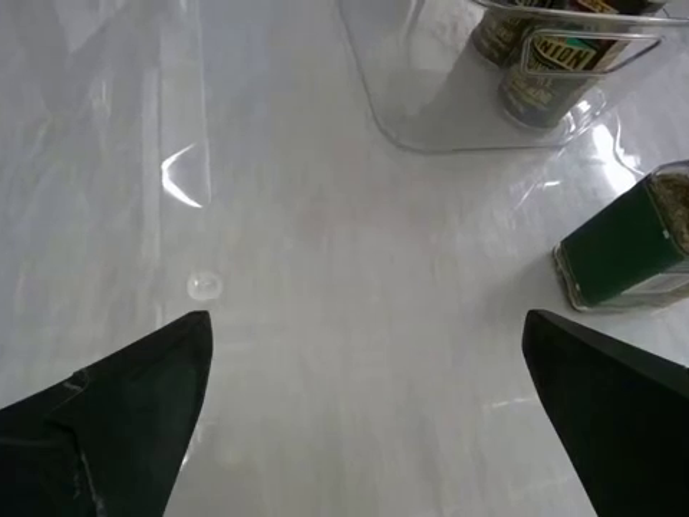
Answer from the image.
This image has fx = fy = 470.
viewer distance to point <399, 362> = 22.7 centimeters
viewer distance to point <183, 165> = 24.8 centimeters
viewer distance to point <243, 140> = 26.5 centimeters
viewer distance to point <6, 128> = 23.4 centimeters
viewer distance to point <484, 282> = 25.8 centimeters
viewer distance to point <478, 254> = 26.6 centimeters
